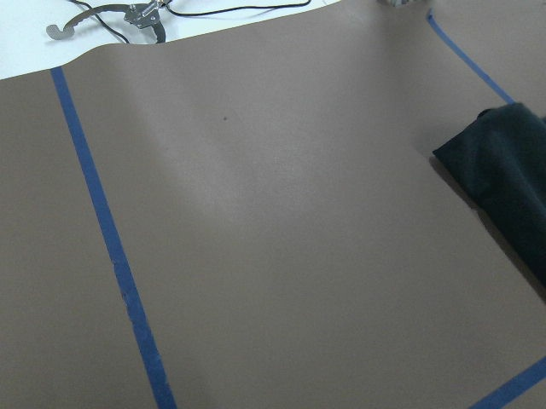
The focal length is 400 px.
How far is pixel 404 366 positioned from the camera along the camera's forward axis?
0.26m

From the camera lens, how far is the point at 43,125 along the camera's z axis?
12.99 inches

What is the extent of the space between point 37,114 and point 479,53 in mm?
450

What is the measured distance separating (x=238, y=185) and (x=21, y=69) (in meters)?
0.38

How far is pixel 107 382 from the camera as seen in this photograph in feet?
0.78

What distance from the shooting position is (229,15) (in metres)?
0.60

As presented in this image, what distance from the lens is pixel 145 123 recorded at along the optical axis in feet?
1.12

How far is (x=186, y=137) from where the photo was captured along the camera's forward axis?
0.34m

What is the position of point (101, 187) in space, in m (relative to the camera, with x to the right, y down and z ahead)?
(-0.132, -0.015, 0.305)

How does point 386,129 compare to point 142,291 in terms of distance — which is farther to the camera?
point 386,129

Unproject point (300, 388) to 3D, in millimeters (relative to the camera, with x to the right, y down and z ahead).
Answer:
(17, 113, 246)

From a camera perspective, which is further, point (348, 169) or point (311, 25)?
point (311, 25)

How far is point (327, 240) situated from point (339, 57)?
21.4 centimetres

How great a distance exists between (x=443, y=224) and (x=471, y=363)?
0.11 metres

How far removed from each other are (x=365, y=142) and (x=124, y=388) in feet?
0.88

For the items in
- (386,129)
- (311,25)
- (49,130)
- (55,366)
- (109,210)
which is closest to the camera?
(55,366)

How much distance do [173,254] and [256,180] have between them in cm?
8.9

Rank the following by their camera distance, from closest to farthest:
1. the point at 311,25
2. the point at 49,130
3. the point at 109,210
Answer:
the point at 109,210, the point at 49,130, the point at 311,25

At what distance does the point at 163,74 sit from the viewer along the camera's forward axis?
374 millimetres

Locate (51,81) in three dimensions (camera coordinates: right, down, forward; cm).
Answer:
(-19.9, -11.3, 35.6)

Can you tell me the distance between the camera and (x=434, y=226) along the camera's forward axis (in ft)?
1.04

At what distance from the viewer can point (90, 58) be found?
0.37 meters

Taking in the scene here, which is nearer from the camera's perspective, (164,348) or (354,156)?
(164,348)
